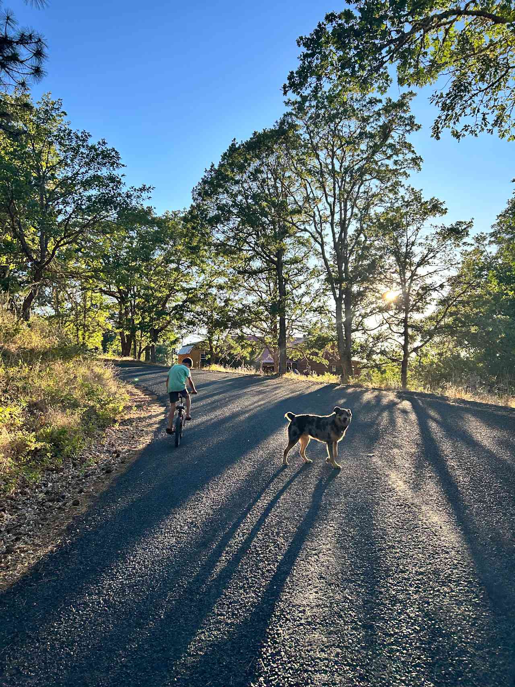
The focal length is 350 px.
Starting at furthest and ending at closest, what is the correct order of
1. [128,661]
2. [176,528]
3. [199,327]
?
[199,327] > [176,528] > [128,661]

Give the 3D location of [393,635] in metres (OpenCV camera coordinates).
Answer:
(0.91, 1.96, 2.32)

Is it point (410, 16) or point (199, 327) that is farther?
point (199, 327)

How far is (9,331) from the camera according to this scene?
9.60 metres

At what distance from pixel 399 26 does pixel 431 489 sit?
9.01 metres

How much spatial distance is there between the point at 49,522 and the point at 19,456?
1642mm

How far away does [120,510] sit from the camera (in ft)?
14.8

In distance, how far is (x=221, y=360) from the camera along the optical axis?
136ft

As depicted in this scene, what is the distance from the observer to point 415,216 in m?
18.8

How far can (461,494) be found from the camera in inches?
175

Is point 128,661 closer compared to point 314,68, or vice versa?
point 128,661

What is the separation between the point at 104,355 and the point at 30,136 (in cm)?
1602

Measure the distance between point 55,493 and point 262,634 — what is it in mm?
3945

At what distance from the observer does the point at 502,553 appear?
3176mm

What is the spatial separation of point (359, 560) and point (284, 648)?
3.87 ft

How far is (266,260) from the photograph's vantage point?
23969 millimetres

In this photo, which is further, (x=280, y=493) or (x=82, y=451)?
(x=82, y=451)

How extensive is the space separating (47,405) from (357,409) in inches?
309

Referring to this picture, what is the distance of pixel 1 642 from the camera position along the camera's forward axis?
7.91 ft

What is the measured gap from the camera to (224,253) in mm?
23391

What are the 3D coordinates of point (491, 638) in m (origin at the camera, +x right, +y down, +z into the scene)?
(1.53, 1.93, 2.26)

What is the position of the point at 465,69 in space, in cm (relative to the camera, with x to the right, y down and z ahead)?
(508, -669, 844)

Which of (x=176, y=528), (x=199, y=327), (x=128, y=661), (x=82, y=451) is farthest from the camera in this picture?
(x=199, y=327)
